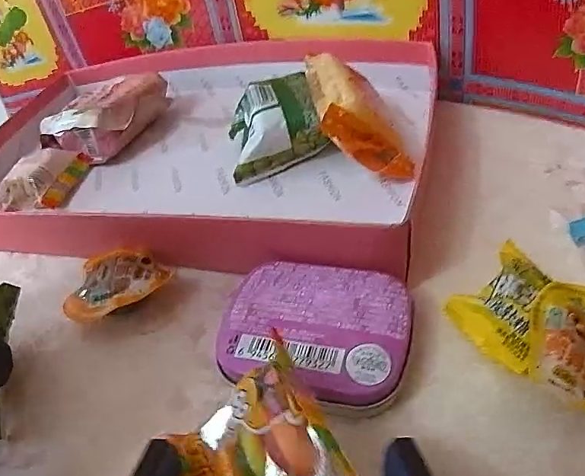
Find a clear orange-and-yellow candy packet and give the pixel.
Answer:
[261, 464]

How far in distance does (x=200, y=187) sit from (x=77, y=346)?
97 mm

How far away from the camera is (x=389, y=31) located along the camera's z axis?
0.258 metres

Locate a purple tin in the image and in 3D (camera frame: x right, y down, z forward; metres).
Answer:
(314, 320), at (0.007, 0.024, 0.137)

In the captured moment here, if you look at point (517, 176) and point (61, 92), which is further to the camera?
point (61, 92)

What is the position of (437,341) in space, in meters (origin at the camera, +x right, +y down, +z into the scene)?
(0.048, 0.033, 0.145)

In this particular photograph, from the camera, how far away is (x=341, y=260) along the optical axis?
0.510ft

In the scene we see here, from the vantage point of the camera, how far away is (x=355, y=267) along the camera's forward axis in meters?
0.156

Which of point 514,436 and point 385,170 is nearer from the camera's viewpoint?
point 514,436

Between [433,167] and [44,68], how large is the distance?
34.8 cm

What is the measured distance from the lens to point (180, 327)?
16.5 cm

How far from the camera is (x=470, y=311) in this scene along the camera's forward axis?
0.454ft

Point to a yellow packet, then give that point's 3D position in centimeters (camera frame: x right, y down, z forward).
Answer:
(550, 327), at (7.6, 2.3, 12.1)

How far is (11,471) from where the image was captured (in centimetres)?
12.7

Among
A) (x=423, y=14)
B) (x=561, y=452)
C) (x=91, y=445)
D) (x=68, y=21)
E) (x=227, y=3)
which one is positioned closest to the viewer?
(x=561, y=452)

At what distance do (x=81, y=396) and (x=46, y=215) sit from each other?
80 mm

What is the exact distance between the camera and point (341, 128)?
182mm

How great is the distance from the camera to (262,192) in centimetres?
21.4

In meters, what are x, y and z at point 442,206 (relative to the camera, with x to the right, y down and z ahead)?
(0.064, -0.015, 0.194)

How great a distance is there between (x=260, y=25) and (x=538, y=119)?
179 mm
